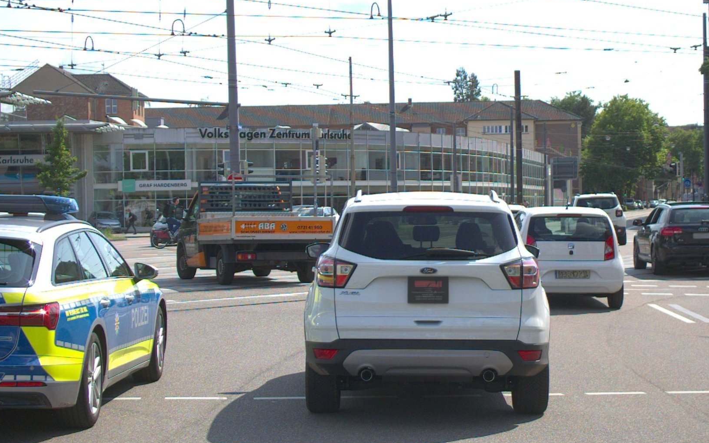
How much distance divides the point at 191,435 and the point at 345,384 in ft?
3.66

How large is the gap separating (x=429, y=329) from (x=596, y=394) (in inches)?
119

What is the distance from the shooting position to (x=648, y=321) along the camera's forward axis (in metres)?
19.7

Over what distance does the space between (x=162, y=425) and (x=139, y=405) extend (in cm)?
98

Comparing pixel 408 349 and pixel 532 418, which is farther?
pixel 532 418

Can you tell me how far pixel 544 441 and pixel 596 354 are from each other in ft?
19.8

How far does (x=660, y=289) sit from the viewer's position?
25.5 meters

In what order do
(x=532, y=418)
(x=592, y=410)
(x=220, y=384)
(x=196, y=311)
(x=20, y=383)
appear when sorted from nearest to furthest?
(x=20, y=383) → (x=532, y=418) → (x=592, y=410) → (x=220, y=384) → (x=196, y=311)

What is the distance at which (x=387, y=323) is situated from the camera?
1013cm

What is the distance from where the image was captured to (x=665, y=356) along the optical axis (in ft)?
51.2

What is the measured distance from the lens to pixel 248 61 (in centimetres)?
5657

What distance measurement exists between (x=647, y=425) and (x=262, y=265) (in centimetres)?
1829

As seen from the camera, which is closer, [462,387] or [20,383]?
[20,383]

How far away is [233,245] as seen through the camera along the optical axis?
95.3 ft

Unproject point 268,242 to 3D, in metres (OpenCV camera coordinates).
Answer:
(-1.56, 0.37, 26.89)

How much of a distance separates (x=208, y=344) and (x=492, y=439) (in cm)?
705

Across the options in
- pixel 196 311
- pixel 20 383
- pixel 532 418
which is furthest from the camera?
pixel 196 311

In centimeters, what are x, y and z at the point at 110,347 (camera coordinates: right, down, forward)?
(-172, 88, 1047)

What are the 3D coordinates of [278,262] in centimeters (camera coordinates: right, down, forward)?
(-140, 74, 2721)

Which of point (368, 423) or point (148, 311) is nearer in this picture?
point (368, 423)

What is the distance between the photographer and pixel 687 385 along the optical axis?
1313 cm

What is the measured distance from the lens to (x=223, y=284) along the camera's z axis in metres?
27.8

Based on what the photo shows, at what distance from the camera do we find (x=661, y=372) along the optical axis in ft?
46.9
